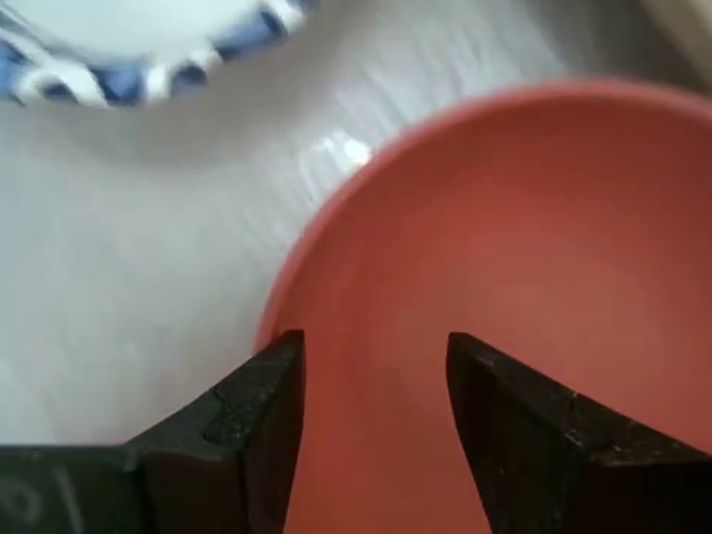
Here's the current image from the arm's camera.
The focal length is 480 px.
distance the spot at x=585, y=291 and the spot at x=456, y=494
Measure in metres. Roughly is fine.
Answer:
0.08
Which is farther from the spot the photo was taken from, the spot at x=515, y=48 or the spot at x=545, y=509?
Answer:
spot at x=515, y=48
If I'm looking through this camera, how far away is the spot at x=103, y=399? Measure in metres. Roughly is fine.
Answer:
0.18
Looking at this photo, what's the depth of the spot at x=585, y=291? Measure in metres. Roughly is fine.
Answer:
0.17
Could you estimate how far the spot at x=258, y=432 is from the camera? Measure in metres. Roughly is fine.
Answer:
0.07
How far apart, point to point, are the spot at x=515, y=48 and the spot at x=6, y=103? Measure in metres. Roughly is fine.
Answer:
0.21
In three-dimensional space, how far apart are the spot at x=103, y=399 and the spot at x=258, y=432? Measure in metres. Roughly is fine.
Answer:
0.14
